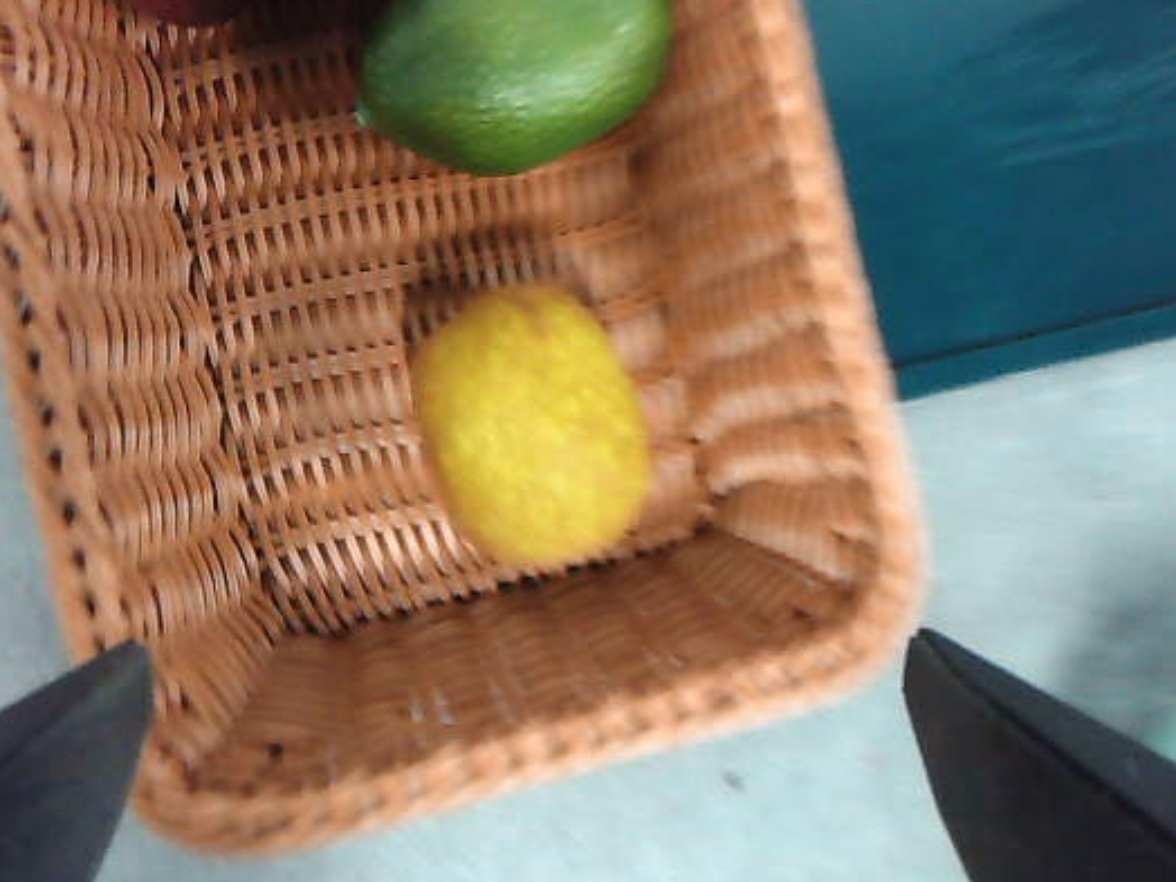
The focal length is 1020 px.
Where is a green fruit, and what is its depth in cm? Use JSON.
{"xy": [517, 43], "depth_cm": 24.1}
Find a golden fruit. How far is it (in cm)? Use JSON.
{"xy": [530, 427], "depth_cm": 23.9}
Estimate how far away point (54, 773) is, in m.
0.10
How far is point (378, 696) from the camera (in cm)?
25.1
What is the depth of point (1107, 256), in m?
0.33
